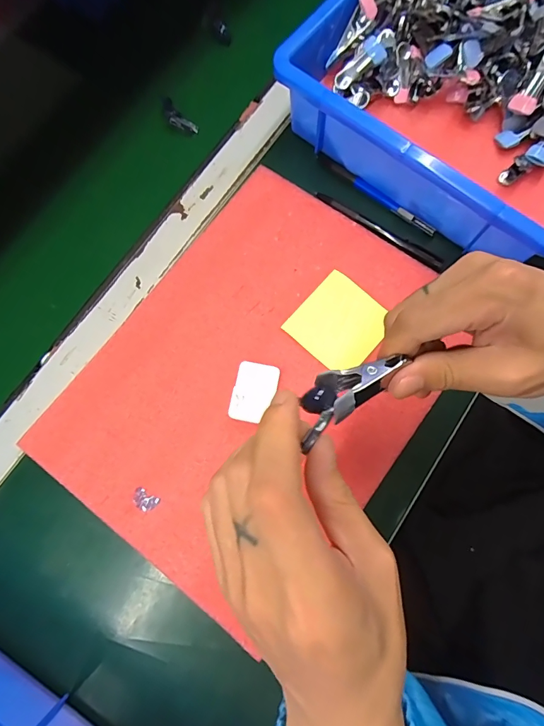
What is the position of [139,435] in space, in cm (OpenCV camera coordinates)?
(-11.5, 6.3, 33.7)

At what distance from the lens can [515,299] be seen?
0.583 ft

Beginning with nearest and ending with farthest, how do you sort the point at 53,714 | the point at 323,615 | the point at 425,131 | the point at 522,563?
the point at 323,615, the point at 53,714, the point at 522,563, the point at 425,131

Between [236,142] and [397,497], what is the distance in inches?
15.19

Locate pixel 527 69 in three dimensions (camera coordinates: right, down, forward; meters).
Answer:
(0.231, -0.265, 0.352)

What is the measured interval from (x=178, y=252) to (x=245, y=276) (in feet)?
0.248

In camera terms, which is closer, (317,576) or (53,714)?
(317,576)

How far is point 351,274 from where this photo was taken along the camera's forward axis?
1.189 feet

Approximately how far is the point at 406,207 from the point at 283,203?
4.70 inches

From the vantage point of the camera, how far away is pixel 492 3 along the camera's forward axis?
1.152 ft

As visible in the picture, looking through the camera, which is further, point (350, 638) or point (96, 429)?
point (96, 429)

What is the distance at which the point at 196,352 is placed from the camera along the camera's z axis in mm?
353

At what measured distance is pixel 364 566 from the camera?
0.544 feet

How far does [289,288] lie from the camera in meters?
0.363

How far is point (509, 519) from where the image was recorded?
0.386 metres

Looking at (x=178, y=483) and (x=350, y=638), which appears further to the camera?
(x=178, y=483)

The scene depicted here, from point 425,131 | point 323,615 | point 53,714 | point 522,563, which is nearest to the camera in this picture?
point 323,615

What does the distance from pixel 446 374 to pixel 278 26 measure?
2.172ft

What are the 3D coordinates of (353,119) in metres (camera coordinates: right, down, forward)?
(0.067, -0.201, 0.321)

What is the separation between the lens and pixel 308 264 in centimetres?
36.8

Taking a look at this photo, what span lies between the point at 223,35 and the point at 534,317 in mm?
461

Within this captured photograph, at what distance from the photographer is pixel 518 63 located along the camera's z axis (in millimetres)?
353

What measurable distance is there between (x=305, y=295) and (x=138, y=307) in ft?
0.514
